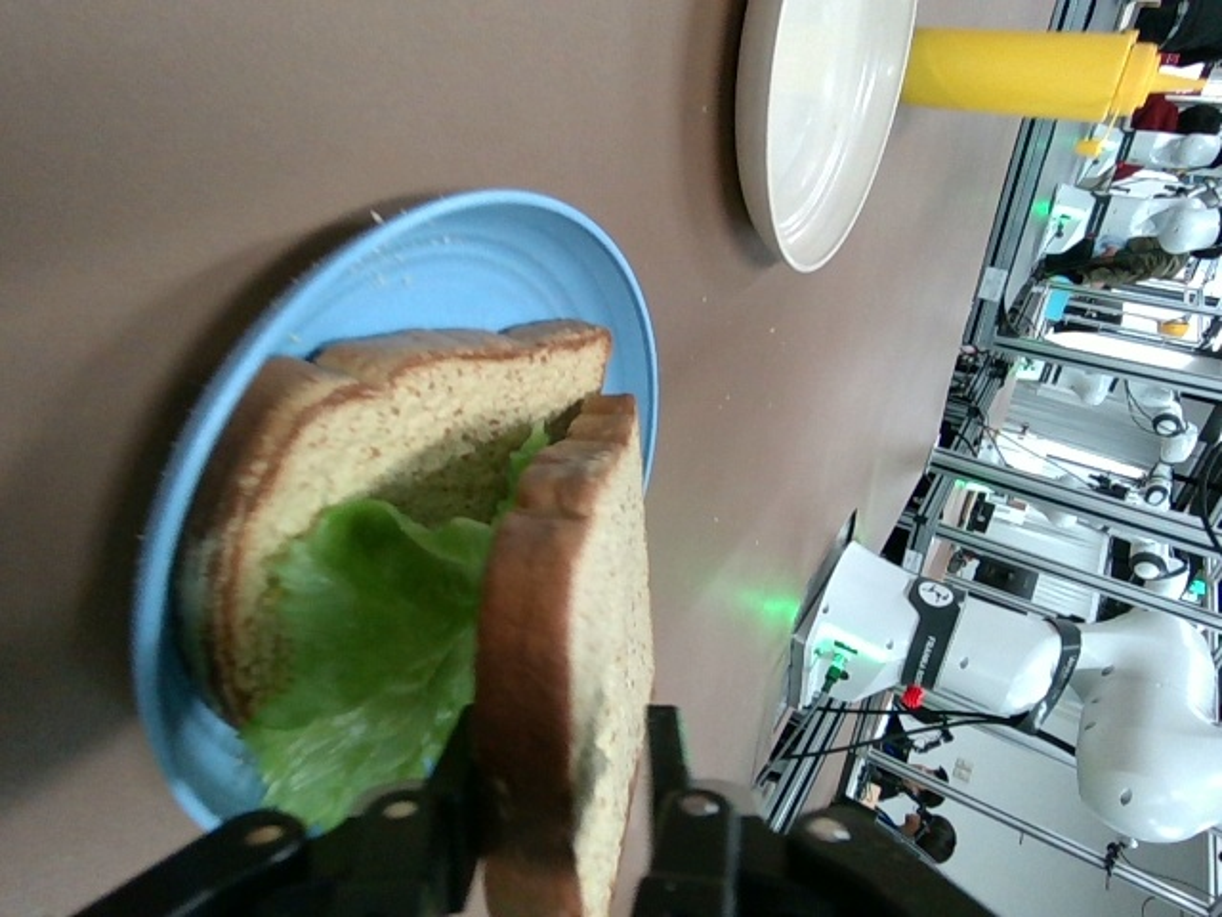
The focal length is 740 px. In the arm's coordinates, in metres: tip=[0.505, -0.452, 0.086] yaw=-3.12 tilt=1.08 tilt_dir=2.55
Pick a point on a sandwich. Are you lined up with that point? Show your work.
Sandwich: at (413, 539)
Spot straight below the gripper: (387, 639)
Gap right in the image ≈ 0.015 m
Gap up in the image ≈ 0.022 m
Image right, in the arm's axes = (cos(yaw), sin(yaw)) = (cos(-3.12), sin(-3.12)) = (-1.000, -0.022)
Image up, in the arm's axes = (-sin(yaw), cos(yaw)) = (0.022, -1.000)
Move = gap right × image right + gap up × image up = 0.015 × (-1.000, -0.022) + 0.022 × (0.022, -1.000) = (-0.015, -0.022) m
Goal = tip + move = (0.505, -0.452) + (-0.015, -0.022) = (0.490, -0.474) m
Length of the move = √((-0.015)² + (-0.022)²) = 0.027 m
Lined up (within 0.02 m)? 0.027 ≥ 0.02, so no
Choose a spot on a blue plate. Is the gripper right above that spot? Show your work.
Blue plate: at (482, 258)
Spot straight below the gripper: (387, 639)
Gap right in the image ≈ 0.084 m
Gap up in the image ≈ 0.068 m
Image right, in the arm's axes = (cos(yaw), sin(yaw)) = (cos(-3.12), sin(-3.12)) = (-1.000, -0.022)
Image up, in the arm's axes = (-sin(yaw), cos(yaw)) = (0.022, -1.000)
Move = gap right × image right + gap up × image up = 0.084 × (-1.000, -0.022) + 0.068 × (0.022, -1.000) = (-0.083, -0.070) m
Goal = tip + move = (0.505, -0.452) + (-0.083, -0.070) = (0.422, -0.522) m
Length of the move = √((-0.083)² + (-0.070)²) = 0.109 m
Lined up (within 0.02 m)? 0.109 ≥ 0.02, so no
